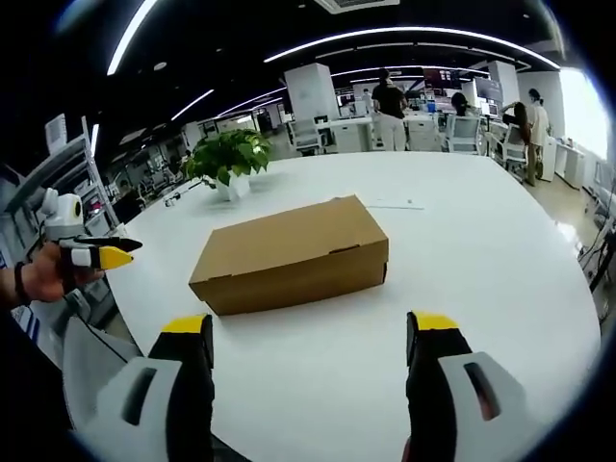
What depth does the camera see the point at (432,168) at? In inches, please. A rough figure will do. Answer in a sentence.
The estimated depth of the point at (432,168) from the camera is 26 inches.
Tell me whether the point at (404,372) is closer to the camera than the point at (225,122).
yep
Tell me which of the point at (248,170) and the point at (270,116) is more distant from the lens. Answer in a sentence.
Between the point at (248,170) and the point at (270,116), the one lying at greater depth is the point at (270,116).
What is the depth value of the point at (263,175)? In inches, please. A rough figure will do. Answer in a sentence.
The point at (263,175) lies at roughly 40 inches from the camera.
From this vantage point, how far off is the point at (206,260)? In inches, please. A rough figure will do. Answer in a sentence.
The camera is separated from the point at (206,260) by 12 inches.
